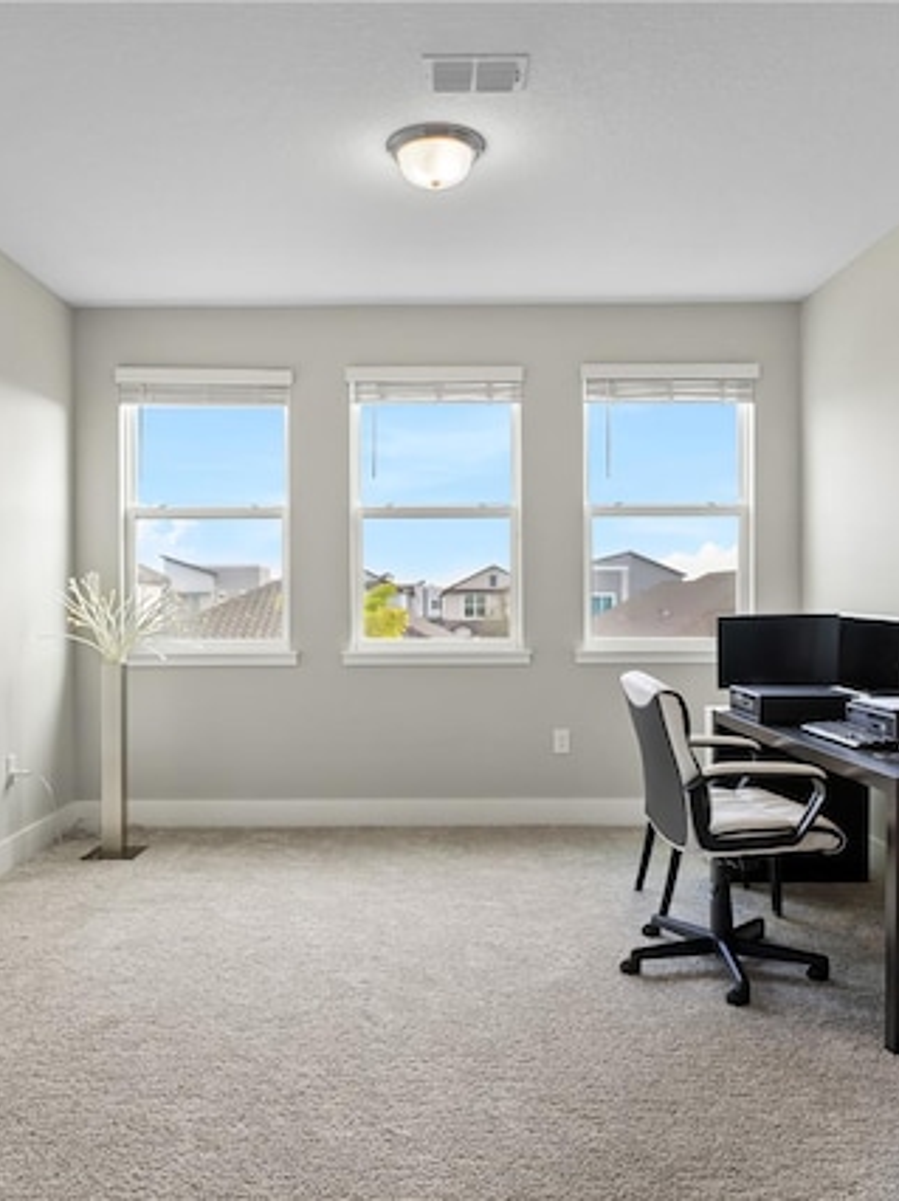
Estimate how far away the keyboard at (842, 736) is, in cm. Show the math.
Edge pixels: (804, 724), (888, 749)
Physical size ≈ 27.5 cm
Size in the image = √((888 - 804)² + (749 - 724)²) = 88 px
Focal length ≈ 1010 px
Distance from the camera = focal length · physical size / size in the image = 1010 · 27.5 / 88 = 315.6 cm
